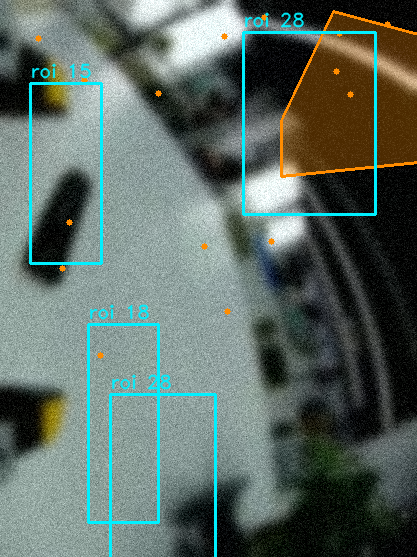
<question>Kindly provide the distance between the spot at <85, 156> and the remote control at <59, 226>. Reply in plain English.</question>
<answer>It's about 0.15 m.</answer>
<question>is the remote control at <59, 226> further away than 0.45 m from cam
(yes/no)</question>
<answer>no</answer>
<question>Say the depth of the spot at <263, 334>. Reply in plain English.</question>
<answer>About 3.05 m.</answer>
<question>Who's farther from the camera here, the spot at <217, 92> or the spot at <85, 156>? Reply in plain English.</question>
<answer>That's the spot at <217, 92>.</answer>
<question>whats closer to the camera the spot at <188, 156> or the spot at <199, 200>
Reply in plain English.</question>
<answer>The spot at <199, 200>, it seems.</answer>
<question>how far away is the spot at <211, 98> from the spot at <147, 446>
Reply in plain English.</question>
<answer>2.71 m</answer>
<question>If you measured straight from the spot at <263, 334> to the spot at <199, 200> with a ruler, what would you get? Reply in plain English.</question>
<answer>Best guess: 2.55 m.</answer>
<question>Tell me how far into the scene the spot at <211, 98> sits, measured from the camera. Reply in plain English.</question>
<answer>The depth is 1.97 m.</answer>
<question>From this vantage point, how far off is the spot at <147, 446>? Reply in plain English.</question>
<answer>0.22 m or so.</answer>
